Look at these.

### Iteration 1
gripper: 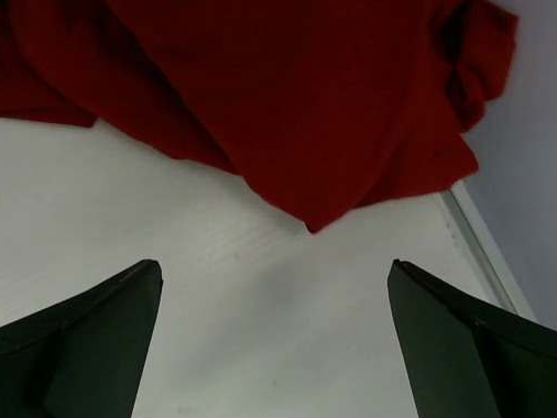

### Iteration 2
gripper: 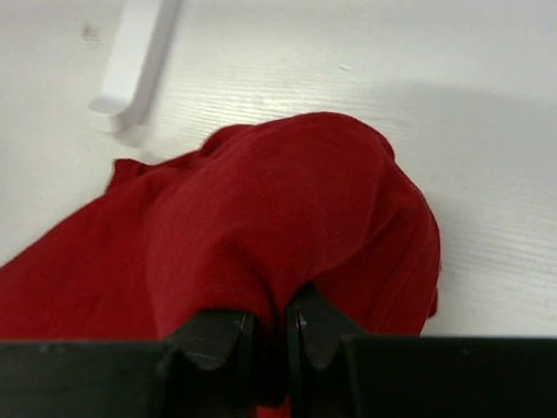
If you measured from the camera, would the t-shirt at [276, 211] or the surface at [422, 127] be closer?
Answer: the t-shirt at [276, 211]
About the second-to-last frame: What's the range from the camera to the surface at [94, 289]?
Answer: 0.114 m
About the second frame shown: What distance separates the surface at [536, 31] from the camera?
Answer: 0.245 m
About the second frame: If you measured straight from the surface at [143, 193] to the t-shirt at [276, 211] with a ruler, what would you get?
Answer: 0.178 m
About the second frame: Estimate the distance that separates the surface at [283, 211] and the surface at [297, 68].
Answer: 0.184 m
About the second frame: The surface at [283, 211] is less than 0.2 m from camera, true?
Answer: yep
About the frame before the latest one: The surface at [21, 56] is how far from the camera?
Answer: 0.206 m
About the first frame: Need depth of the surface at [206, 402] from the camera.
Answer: 0.220 m
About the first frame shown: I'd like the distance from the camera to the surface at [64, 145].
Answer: 0.217 m
